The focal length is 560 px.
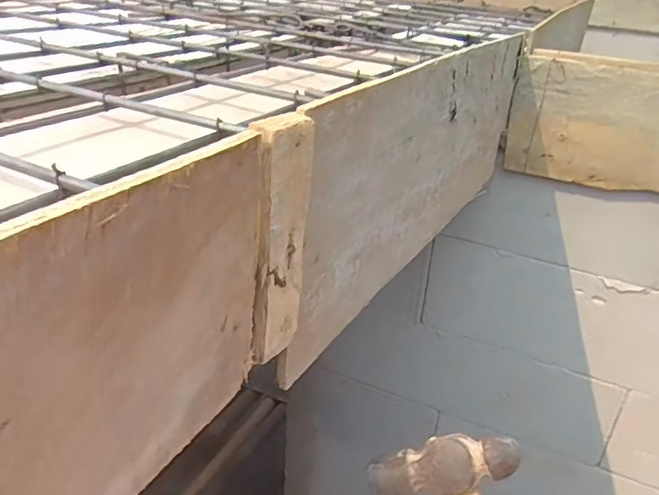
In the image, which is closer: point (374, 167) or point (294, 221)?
point (294, 221)

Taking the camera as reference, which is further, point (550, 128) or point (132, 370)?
point (550, 128)

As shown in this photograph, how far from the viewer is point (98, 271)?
0.203 metres

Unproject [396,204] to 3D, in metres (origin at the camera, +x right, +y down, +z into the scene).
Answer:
(0.061, -0.039, 0.512)

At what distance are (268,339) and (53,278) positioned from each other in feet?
0.556

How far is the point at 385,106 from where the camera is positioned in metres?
0.424

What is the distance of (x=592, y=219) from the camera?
0.889 m

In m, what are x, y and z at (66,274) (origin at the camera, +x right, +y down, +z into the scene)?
(-0.088, 0.009, 0.191)

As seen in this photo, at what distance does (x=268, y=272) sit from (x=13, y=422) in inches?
6.02

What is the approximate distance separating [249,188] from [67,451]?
14.0 centimetres

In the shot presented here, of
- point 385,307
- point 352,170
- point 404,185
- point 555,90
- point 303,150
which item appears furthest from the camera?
point 385,307

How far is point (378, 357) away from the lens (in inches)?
48.78

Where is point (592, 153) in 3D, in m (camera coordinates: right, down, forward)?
(0.415, -0.149, 0.876)

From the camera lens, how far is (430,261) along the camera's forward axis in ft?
3.479

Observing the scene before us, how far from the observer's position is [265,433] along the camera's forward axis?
1.891m

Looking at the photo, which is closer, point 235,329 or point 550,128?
point 235,329

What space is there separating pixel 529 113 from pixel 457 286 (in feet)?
1.113

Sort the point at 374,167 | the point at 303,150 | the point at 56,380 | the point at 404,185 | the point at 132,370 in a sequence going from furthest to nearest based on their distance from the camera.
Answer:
the point at 404,185
the point at 374,167
the point at 303,150
the point at 132,370
the point at 56,380

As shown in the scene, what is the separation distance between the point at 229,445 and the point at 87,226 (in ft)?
5.856

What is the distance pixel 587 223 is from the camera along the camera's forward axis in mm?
892

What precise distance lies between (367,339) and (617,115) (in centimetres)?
66.8

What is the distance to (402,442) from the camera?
1.268 meters

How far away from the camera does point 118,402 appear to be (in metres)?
0.239
